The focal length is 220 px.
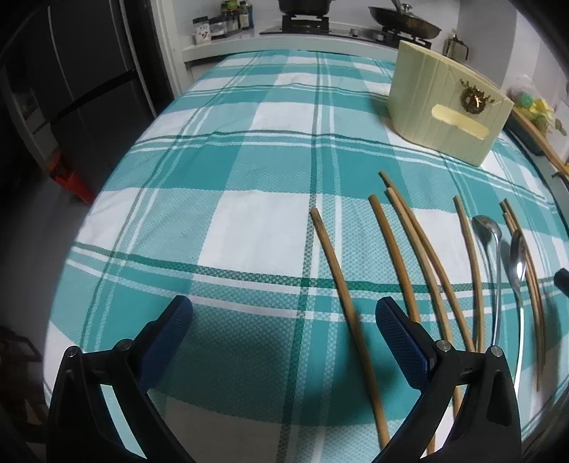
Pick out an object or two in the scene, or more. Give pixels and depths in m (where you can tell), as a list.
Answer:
- cream utensil holder [444, 106]: 0.171 m
- dark fridge [89, 89]

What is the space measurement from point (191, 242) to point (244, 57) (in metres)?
0.603

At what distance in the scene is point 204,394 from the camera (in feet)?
0.344

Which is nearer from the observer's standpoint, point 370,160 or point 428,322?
point 428,322

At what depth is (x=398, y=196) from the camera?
0.180 metres

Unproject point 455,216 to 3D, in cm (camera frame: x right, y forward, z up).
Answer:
(17.4, 17.0, 2.0)

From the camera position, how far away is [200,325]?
0.130m

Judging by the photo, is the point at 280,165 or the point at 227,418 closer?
the point at 227,418

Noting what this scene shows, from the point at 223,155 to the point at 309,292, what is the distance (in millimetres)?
166

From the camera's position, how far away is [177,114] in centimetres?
28.5

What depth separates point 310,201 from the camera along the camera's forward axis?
181 millimetres

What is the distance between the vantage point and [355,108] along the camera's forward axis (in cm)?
27.4

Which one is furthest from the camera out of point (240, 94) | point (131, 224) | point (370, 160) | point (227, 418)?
point (240, 94)

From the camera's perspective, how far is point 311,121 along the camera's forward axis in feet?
0.817

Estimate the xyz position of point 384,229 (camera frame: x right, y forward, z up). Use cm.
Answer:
(8.1, 16.2, 0.5)

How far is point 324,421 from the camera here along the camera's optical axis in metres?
0.095

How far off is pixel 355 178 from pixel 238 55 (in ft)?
2.010
